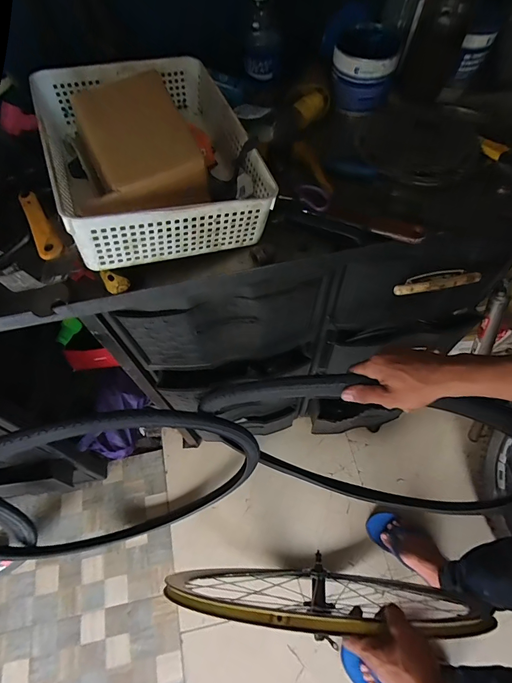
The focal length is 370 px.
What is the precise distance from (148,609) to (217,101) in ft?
3.919

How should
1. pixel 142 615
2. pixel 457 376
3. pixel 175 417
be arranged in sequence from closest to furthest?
pixel 457 376 → pixel 175 417 → pixel 142 615

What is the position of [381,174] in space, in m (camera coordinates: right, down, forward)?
(0.179, -0.237, 0.526)

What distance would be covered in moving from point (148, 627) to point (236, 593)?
388 millimetres

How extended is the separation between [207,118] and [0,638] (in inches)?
53.68

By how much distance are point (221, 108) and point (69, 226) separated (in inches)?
11.94

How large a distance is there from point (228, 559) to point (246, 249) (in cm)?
94.8

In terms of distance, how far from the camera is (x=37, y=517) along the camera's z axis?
112.9cm

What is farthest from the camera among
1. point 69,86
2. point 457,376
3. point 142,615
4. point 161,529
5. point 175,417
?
point 161,529

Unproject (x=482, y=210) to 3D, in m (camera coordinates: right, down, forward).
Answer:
(0.309, -0.179, 0.506)

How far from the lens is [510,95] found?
619 mm

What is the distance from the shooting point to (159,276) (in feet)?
1.605

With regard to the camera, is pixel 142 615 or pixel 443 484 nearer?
pixel 142 615

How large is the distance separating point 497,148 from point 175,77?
1.614 feet

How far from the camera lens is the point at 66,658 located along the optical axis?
0.973 metres

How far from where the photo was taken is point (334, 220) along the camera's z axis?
484 millimetres

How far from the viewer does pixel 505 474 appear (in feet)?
3.429

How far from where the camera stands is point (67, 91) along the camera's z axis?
0.541m

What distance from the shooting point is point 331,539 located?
1.095 meters

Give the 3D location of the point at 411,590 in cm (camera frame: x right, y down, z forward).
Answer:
(38.4, 61.4, 91.1)

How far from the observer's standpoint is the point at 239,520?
1112mm
